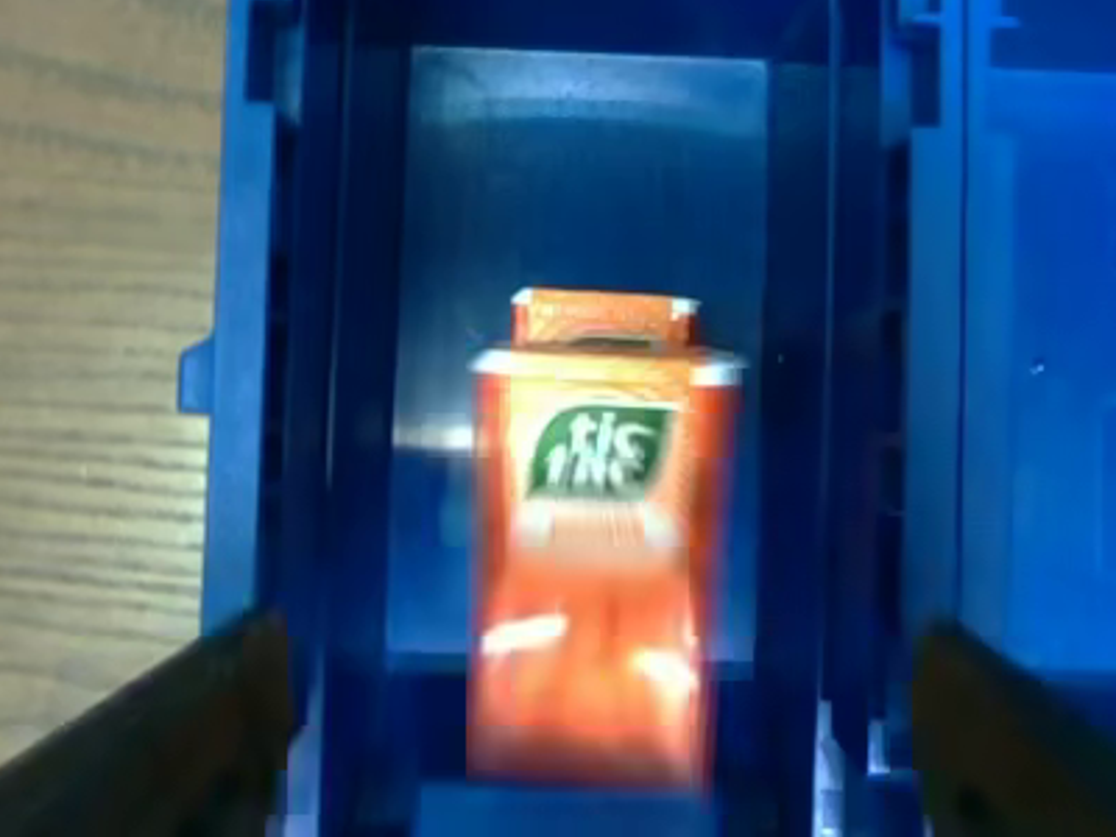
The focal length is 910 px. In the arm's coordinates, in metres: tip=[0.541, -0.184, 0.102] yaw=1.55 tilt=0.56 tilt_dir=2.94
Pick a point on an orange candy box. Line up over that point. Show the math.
Orange candy box: at (598, 542)
Going straight down, the gripper lands at: (565, 572)
Offset right in the picture ≈ 0.006 m
Offset up in the picture ≈ 0.005 m
Picture right, in the arm's axes = (cos(yaw), sin(yaw)) = (cos(1.55), sin(1.55)) = (0.021, 1.000)
Picture up, in the arm's axes = (-sin(yaw), cos(yaw)) = (-1.000, 0.021)
Move = offset right × picture right + offset up × picture up = 0.006 × (0.021, 1.000) + 0.005 × (-1.000, 0.021) = (-0.005, 0.006) m
Goal = tip + move = (0.541, -0.184) + (-0.005, 0.006) = (0.536, -0.178) m
Distance to move = √((-0.005)² + 0.006²) = 0.008 m
Lined up before the move (within 0.02 m)? 0.008 < 0.02, so yes
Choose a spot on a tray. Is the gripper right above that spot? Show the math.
Tray: at (933, 252)
Going straight down, the gripper lands at: (565, 572)
Offset right in the picture ≈ 0.049 m
Offset up in the picture ≈ 0.050 m
Picture right, in the arm's axes = (cos(yaw), sin(yaw)) = (cos(1.55), sin(1.55)) = (0.021, 1.000)
Picture up, in the arm's axes = (-sin(yaw), cos(yaw)) = (-1.000, 0.021)
Move = offset right × picture right + offset up × picture up = 0.049 × (0.021, 1.000) + 0.050 × (-1.000, 0.021) = (-0.049, 0.050) m
Goal = tip + move = (0.541, -0.184) + (-0.049, 0.050) = (0.492, -0.134) m
Distance to move = √((-0.049)² + 0.050²) = 0.070 m
Lined up (within 0.02 m)? 0.070 ≥ 0.02, so no
